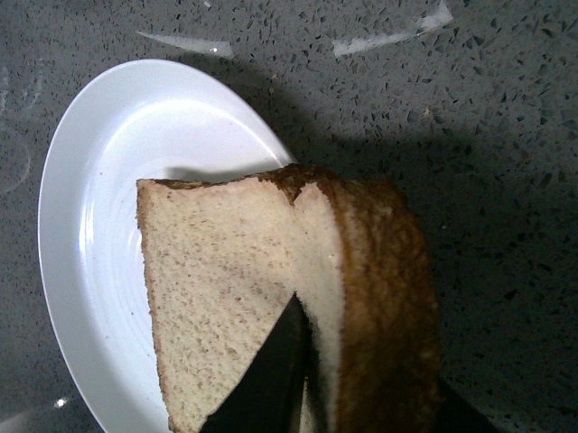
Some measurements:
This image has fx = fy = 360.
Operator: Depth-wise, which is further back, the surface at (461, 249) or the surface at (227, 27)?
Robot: the surface at (227, 27)
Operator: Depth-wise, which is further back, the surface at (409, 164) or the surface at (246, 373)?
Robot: the surface at (409, 164)
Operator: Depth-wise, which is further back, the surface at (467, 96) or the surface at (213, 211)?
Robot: the surface at (213, 211)
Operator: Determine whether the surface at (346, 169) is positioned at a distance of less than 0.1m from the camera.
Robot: nope
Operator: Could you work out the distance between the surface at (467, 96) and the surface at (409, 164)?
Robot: 0.023m
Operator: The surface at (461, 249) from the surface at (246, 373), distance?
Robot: 0.070m
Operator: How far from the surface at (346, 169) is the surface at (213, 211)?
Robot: 0.045m
